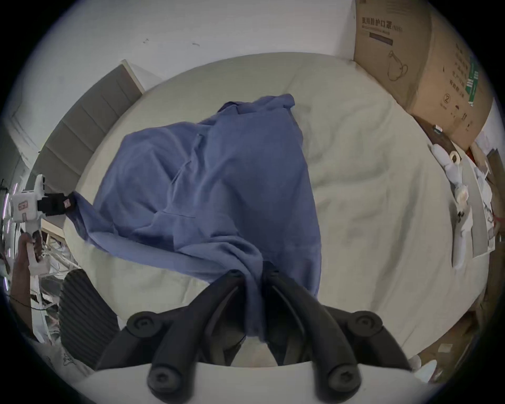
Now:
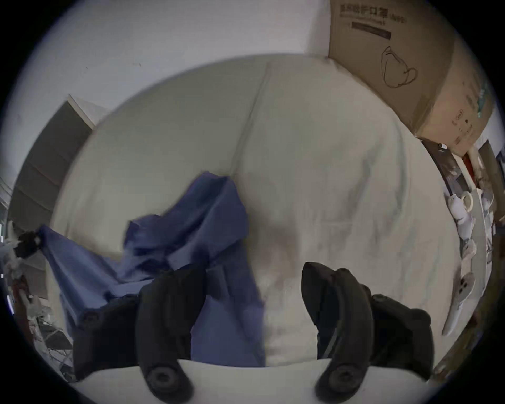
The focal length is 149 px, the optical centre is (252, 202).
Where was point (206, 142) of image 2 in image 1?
[265, 91]
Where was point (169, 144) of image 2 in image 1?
[240, 91]
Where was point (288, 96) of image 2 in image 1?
[312, 79]
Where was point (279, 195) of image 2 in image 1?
[304, 108]
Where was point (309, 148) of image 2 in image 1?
[320, 97]
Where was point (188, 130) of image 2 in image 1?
[252, 86]
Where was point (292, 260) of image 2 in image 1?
[310, 126]
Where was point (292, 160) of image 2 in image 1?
[311, 99]
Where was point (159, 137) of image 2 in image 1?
[231, 89]
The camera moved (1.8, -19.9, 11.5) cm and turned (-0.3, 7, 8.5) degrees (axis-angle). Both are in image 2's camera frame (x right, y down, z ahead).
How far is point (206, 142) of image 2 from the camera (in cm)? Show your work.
Match in image 1: (265, 91)
Lens distortion: too large to triangulate
Depth ≈ 19.5 cm
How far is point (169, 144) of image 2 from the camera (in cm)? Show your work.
Match in image 1: (240, 91)
Lens distortion: too large to triangulate
Depth ≈ 20.9 cm
